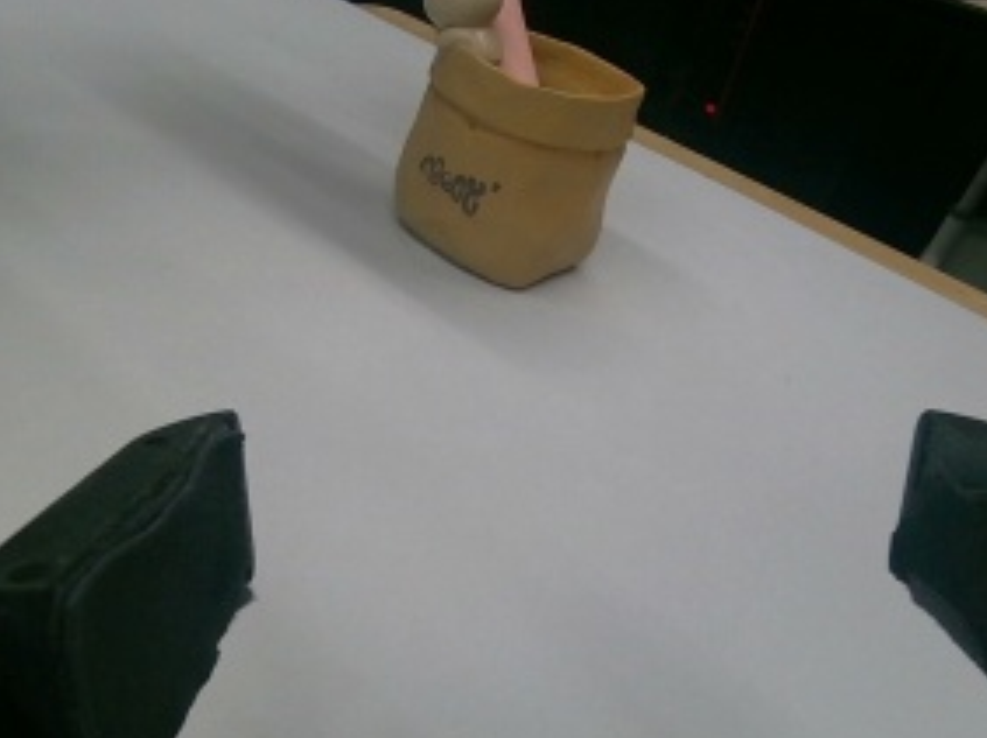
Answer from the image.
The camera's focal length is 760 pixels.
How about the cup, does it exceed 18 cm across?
no
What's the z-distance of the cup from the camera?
26.6 cm
